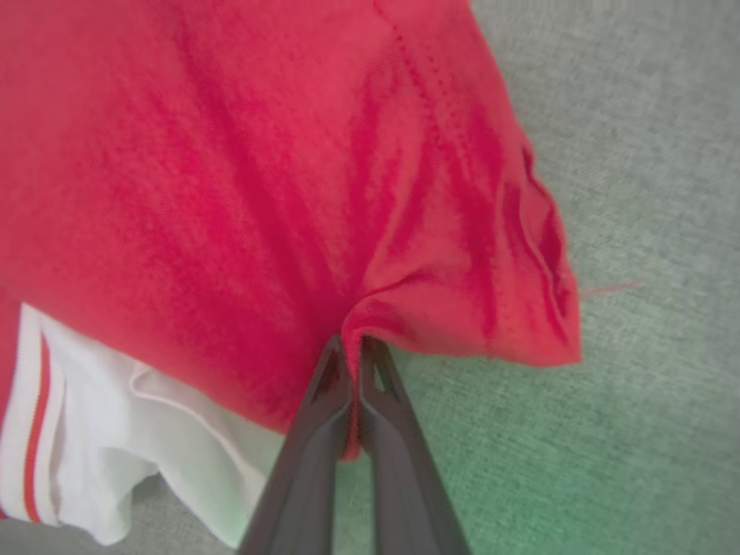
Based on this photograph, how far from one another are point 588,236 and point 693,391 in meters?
0.048

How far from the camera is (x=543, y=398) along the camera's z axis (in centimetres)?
10.4

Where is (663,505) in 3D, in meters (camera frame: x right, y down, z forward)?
(0.077, 0.060, 0.102)

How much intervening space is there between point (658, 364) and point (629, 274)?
0.96 inches

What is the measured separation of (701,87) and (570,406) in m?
0.092

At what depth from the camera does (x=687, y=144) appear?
0.337 feet

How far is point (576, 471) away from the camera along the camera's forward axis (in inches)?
4.06

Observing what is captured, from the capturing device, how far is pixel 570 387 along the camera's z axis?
10.3 centimetres

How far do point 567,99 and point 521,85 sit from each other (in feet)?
0.042

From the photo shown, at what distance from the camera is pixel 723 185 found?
0.102 m

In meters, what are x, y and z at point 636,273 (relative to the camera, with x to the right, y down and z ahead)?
(0.068, -0.001, 0.102)

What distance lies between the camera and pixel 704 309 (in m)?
0.101

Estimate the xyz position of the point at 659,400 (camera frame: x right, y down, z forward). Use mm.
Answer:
(74, 32, 101)

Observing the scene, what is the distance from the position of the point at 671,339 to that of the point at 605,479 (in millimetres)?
40

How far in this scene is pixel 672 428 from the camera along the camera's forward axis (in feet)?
0.331

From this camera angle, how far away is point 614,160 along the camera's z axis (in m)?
0.103

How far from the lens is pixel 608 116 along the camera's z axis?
10.4 centimetres
